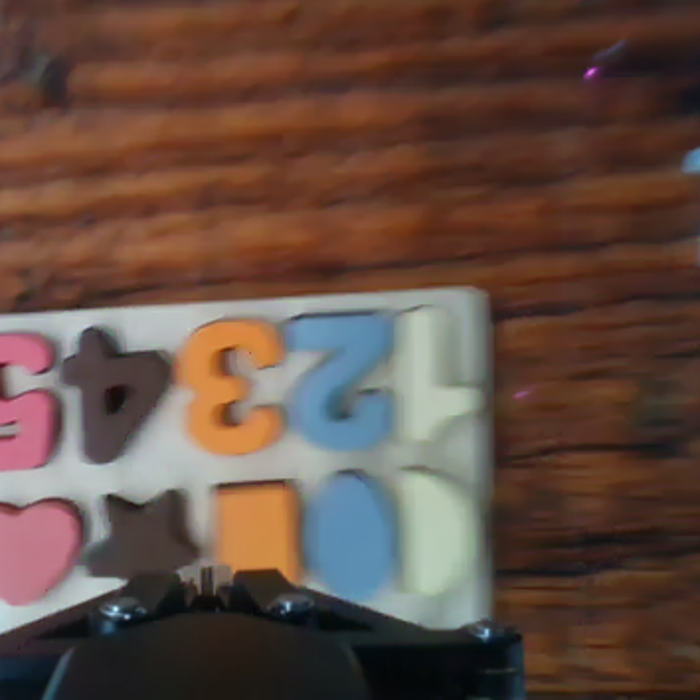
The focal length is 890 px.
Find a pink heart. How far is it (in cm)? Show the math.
Position in the image: (14, 544)
Edge pixels: (16, 510), (20, 604)
Size in the image = √((20 - 16)² + (604 - 510)²) = 94 px
Physical size ≈ 4.1 cm
Distance from the camera = focal length × physical size / size in the image = 890 × 4.1 / 94 = 38.8 cm
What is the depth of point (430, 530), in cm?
38.7
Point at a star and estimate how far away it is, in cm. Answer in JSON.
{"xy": [147, 548], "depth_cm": 37.5}
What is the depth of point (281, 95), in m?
0.386
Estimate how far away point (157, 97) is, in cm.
38.4
